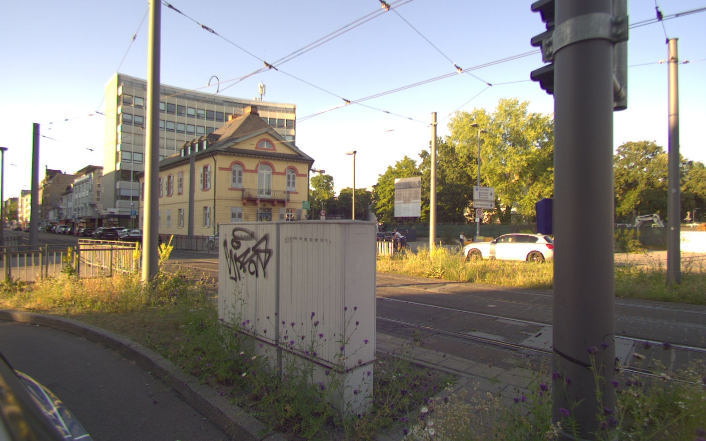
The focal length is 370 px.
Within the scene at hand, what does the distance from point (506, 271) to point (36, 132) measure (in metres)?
22.5

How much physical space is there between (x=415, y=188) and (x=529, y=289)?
162ft

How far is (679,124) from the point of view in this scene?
979 cm

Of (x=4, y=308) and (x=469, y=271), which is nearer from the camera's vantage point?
(x=4, y=308)

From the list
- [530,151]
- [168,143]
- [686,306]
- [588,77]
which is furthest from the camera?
[168,143]

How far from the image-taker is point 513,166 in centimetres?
5177

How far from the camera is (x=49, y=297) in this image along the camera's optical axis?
6419mm

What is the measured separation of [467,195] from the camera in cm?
6101

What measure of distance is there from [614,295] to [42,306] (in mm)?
11505

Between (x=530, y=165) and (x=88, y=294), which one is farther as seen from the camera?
(x=530, y=165)

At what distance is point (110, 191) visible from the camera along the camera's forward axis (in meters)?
66.3

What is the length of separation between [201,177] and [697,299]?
38.8m

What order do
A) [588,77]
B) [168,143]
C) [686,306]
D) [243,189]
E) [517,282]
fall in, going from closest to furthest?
[588,77] < [686,306] < [517,282] < [243,189] < [168,143]

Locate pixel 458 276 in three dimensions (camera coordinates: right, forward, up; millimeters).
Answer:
(3105, 11074, -1611)

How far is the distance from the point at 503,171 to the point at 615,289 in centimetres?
4783

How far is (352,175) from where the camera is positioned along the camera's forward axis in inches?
623

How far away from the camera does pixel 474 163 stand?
6514 cm

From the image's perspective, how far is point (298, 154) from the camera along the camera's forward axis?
131 ft

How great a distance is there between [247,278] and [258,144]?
29.4m

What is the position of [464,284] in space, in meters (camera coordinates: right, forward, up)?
(3.05, 10.33, -1.72)

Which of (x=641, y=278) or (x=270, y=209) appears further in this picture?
(x=270, y=209)

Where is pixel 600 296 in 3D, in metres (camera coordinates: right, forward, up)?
(5.56, 8.51, -1.67)

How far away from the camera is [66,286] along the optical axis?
744 centimetres
